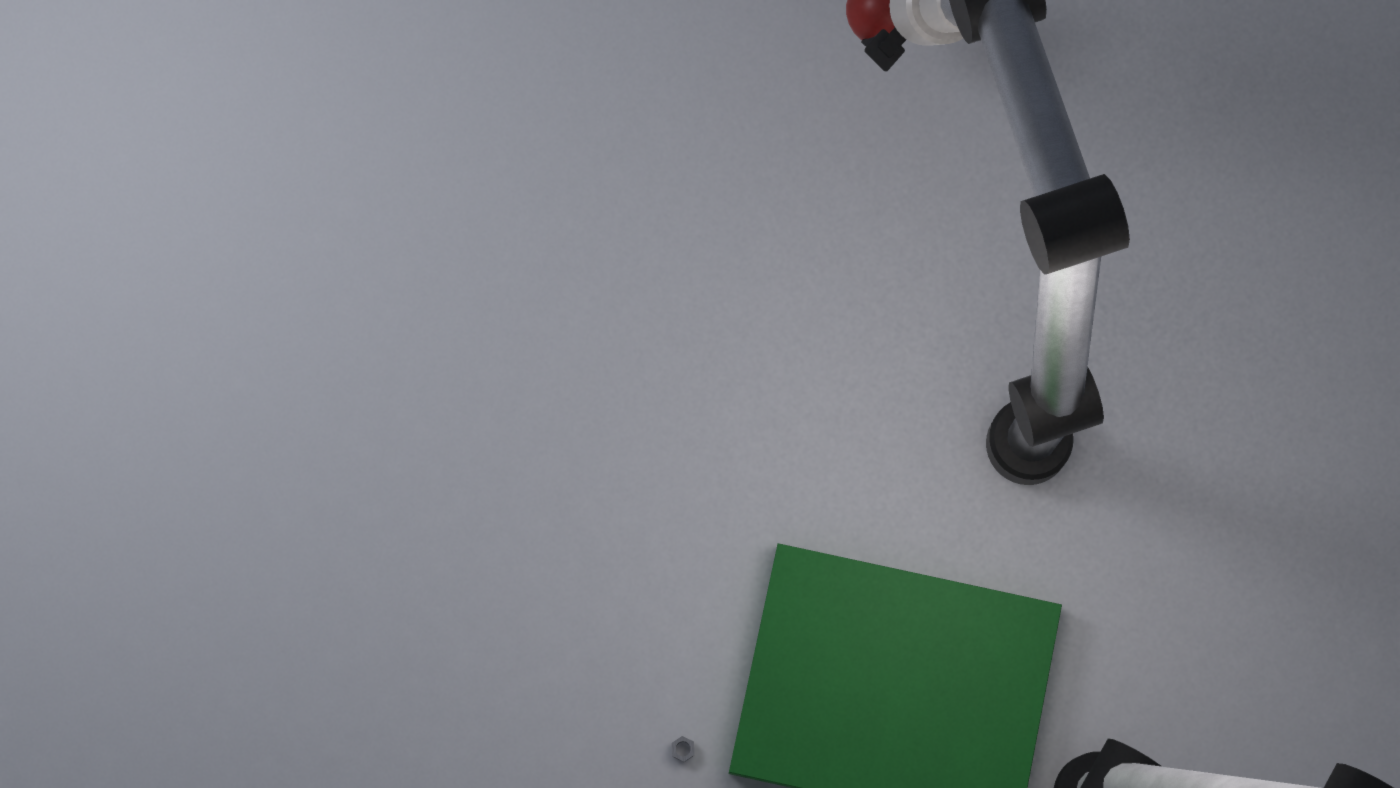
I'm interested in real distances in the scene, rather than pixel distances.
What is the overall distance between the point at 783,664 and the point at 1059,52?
619mm

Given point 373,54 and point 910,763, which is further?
point 373,54

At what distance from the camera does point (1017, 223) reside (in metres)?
2.264

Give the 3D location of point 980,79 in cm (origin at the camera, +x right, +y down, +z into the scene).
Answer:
(25.6, -28.7, 229.2)

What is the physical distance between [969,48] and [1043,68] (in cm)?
45.1

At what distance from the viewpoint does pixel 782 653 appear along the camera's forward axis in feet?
7.087

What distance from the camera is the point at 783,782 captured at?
84.16 inches

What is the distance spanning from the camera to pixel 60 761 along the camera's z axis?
2165 millimetres

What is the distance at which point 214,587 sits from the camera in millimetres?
2196

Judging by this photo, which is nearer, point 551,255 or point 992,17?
point 992,17

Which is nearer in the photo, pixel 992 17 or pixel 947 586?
pixel 992 17

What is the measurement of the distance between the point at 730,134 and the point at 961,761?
600 millimetres

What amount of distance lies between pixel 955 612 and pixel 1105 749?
202mm

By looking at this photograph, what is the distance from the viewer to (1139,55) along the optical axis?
90.44 inches

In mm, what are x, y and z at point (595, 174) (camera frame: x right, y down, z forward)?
(-95, -199, 2274)

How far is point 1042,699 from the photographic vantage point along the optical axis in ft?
7.061

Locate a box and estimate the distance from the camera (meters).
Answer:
(892,679), 2.156 meters

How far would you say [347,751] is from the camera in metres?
2.167
